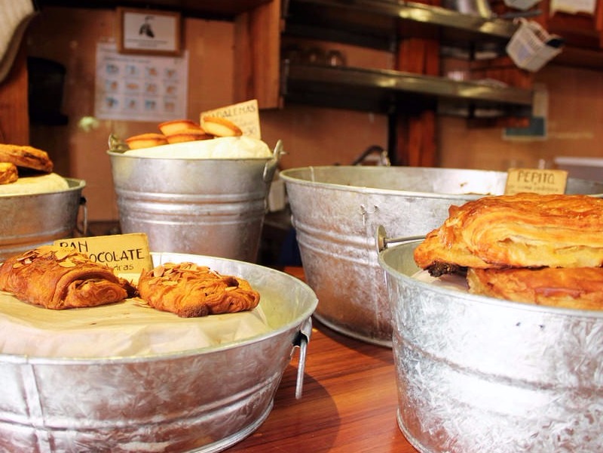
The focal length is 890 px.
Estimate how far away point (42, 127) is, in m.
2.011
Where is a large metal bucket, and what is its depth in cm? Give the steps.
Location: (195, 203)
Endpoints: (115, 191), (264, 211)
Span in the image = √((264 − 115)² + (211 − 191)²) = 150 px
True span ≈ 23.7 cm
Distance from the camera = focal length × true span / span in the image = 890 × 23.7 / 150 = 140.6 cm
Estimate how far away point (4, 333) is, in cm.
95.9
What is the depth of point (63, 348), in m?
0.938
